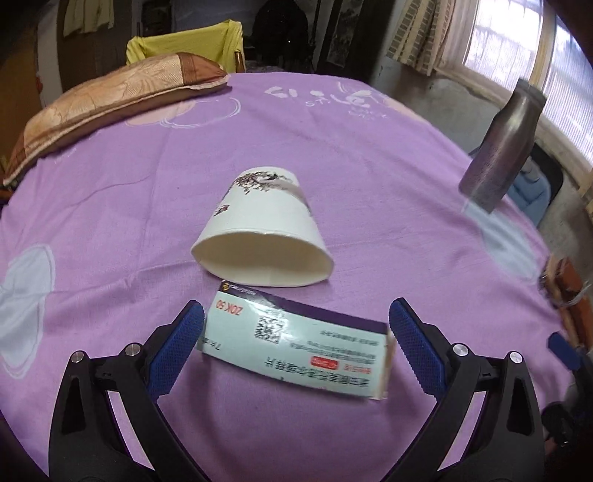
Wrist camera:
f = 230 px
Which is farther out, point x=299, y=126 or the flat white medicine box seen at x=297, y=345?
point x=299, y=126

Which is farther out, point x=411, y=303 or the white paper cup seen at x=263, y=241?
point x=411, y=303

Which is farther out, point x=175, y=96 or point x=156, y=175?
point x=175, y=96

